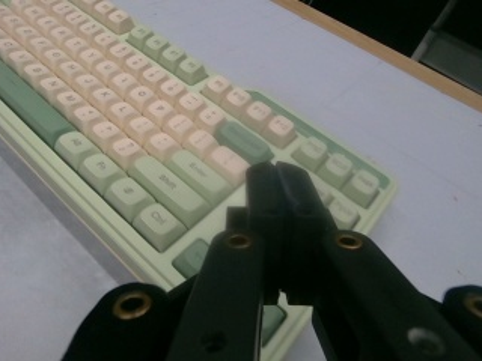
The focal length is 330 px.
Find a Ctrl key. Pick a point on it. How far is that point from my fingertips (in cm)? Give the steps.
Where the fingertips would meet: at (272, 199), depth: about 11.2 cm
Ctrl key: at (157, 223), depth: about 16.4 cm
Forward = object depth - fingertip depth = 16.4 - 11.2 = 5.2 cm
Right of the fingertips: about -5.3 cm
Down from the fingertips: about 1.5 cm
Total distance = sqrt(forward^2 + right^2 + down^2) = sqrt(5.2^2 + (-5.3)^2 + 1.5^2) = 7.6 cm
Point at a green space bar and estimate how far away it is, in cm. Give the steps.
Position in the image: (44, 119)
Opposite edges: (3, 99), (21, 79)
Size in the image = sqrt((21 - 3)^2 + (99 - 79)^2) = 27 px
Actual size: about 1.7 cm
Distance from the camera = focal length * actual size / size in the image = 330 * 1.7 / 27 = 20.8 cm
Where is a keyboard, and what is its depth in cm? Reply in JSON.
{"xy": [142, 134], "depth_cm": 20.0}
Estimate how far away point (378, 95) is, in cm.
34.5
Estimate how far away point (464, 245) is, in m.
0.23
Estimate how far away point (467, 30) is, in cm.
132.6
